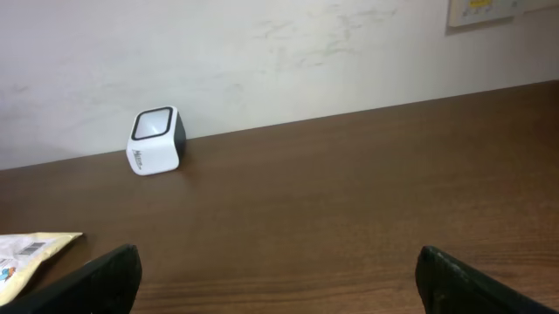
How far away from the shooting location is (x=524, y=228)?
0.949 ft

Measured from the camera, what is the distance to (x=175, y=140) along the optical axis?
523mm

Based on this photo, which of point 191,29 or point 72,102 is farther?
point 72,102

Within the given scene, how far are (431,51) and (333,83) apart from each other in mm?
202

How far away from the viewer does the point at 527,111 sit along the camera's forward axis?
49.7 cm

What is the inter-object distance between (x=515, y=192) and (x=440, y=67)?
0.338 metres

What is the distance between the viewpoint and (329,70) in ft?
1.909

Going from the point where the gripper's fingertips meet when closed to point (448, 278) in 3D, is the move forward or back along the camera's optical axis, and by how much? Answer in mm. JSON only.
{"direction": "back", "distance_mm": 17}

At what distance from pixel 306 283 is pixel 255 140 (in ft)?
1.143

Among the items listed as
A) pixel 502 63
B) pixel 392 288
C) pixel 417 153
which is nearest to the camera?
pixel 392 288

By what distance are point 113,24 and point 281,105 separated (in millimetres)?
360

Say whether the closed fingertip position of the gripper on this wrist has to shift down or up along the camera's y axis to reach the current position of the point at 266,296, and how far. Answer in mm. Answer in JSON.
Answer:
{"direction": "down", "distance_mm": 101}

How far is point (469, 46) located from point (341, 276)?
544 millimetres

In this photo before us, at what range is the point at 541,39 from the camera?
1.824 ft

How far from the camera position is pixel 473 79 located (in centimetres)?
59.3

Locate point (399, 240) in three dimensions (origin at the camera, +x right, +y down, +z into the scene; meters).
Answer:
(0.132, 0.091, 0.304)

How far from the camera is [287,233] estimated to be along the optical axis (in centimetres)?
34.2

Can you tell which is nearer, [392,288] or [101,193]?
[392,288]

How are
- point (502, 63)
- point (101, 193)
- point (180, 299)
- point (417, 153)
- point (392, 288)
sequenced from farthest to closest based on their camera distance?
point (502, 63), point (101, 193), point (417, 153), point (180, 299), point (392, 288)

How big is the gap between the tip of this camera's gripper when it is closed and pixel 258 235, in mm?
262

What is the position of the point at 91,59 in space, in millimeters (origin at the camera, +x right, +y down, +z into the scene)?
(-375, -195, 568)

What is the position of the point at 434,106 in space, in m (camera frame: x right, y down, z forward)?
(0.322, -0.101, 0.577)

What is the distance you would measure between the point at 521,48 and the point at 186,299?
2.423 feet

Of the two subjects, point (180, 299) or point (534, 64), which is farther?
point (534, 64)

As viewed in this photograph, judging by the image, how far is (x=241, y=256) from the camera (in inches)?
12.73

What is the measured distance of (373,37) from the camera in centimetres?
55.1

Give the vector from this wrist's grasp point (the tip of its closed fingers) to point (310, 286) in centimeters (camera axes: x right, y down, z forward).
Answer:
(3.3, 9.2, 18.0)
